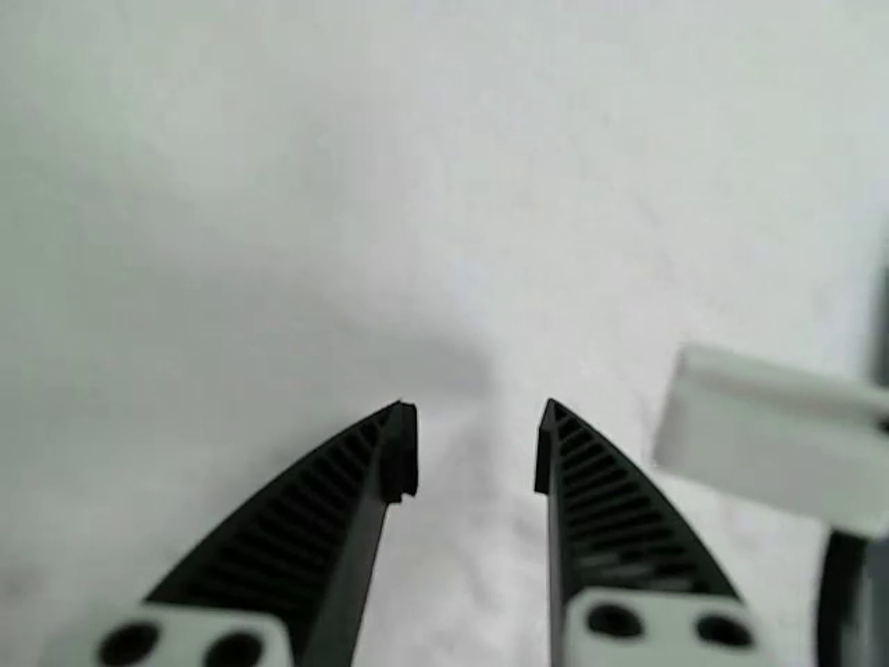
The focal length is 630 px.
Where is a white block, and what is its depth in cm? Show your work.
Location: (788, 438)
Opposite edges: (767, 503), (803, 373)
Size in pixels = sqrt((803 - 767)**2 + (503 - 373)**2) = 135 px
Real size ~ 3.1 cm
Distance = focal length * real size / size in pixels = 630 * 3.1 / 135 = 14.5 cm
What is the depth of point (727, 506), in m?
0.15
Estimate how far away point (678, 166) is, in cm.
13.6
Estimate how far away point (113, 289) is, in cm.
13.2
